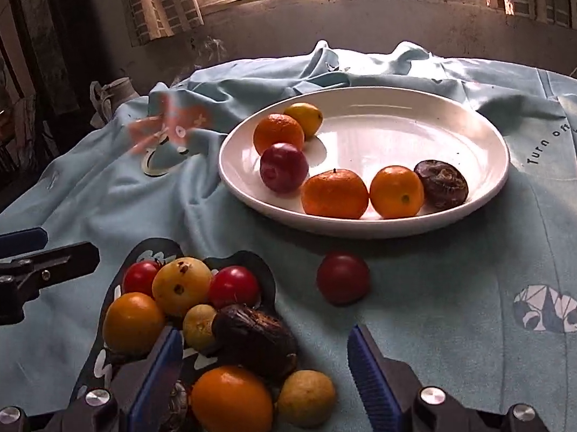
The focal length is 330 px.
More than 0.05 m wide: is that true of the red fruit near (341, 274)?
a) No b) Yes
a)
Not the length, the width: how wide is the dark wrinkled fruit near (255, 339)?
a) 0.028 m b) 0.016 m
a)
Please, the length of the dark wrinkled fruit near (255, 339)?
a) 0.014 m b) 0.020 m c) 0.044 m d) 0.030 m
c)
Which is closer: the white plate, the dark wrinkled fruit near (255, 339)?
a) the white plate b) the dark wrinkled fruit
b)
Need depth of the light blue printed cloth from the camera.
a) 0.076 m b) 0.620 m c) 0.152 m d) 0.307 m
c)
